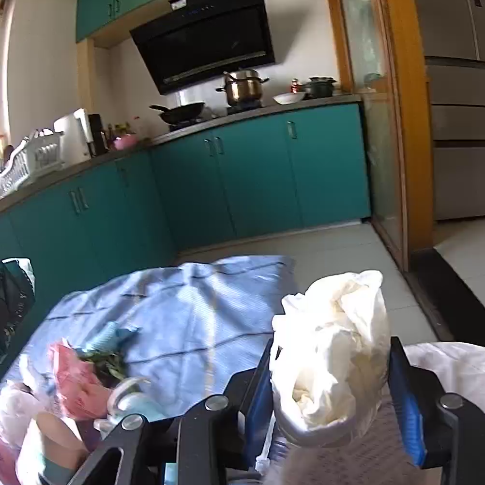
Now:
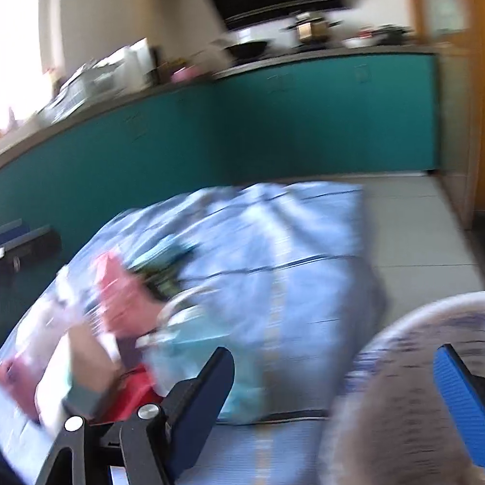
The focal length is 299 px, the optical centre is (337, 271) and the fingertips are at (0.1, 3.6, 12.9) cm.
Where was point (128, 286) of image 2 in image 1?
[80, 374]
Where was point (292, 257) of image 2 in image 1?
[221, 337]
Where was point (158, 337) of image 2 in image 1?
[110, 421]
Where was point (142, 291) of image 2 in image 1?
[92, 377]
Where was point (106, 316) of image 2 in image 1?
[65, 402]
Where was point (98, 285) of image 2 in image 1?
[55, 373]
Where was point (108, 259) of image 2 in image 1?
[62, 351]
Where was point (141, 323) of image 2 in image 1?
[95, 407]
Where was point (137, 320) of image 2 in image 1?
[92, 404]
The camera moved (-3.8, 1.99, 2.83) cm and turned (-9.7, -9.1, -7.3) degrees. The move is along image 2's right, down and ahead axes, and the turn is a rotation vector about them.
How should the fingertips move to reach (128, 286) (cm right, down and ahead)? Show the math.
In image 1: (80, 374)
Lens distortion: too large to triangulate
Estimated depth ≈ 20.9 cm
Right of the camera ≈ -17.8 cm
Down from the camera ≈ 1.3 cm
Offset = (right, down, depth) − fingertips = (-17.8, 1.3, 20.9) − (0.1, 3.6, 12.9) = (-17.9, -2.3, 8.0) cm
Between the fingers? no
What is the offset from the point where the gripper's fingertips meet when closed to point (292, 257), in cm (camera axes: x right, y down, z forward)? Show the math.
In image 1: (221, 337)
Lens distortion: too large to triangulate
Estimated depth ≈ 30.9 cm
Right of the camera = (x − centre x) × depth / focal length = (292 − 337) × 30.9 / 299 = -4.7 cm
Down from the camera = (y − centre y) × depth / focal length = (257 − 271) × 30.9 / 299 = -1.4 cm
Offset = (right, down, depth) − fingertips = (-4.7, -1.4, 30.9) − (0.1, 3.6, 12.9) = (-4.8, -5.0, 18.0) cm
Between the fingers? no
